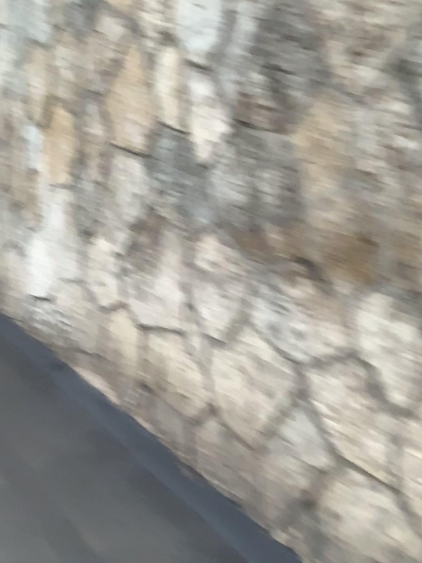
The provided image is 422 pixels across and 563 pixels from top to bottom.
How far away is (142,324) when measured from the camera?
315 cm

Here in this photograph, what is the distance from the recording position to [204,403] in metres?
2.79

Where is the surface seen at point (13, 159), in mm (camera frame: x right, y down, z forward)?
(-1258, -777, 4368)

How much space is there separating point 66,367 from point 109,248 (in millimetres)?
904

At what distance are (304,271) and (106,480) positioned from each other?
4.02ft

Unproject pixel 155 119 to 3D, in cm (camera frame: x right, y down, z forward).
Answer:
(-23, -67, 284)

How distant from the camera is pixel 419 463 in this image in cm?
190

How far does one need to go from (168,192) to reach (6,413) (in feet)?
4.48

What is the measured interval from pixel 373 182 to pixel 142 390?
1.70 m

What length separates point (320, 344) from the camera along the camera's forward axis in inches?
85.6

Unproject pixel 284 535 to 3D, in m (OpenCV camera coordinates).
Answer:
(0.25, 0.87, 2.43)

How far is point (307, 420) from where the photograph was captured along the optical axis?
7.45 ft

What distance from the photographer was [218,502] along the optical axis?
2647 mm

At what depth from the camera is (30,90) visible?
3981 millimetres

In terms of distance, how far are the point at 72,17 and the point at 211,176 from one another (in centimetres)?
141

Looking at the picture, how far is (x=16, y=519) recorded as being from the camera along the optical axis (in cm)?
250

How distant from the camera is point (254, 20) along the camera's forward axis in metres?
2.24

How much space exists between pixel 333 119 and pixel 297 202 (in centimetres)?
29
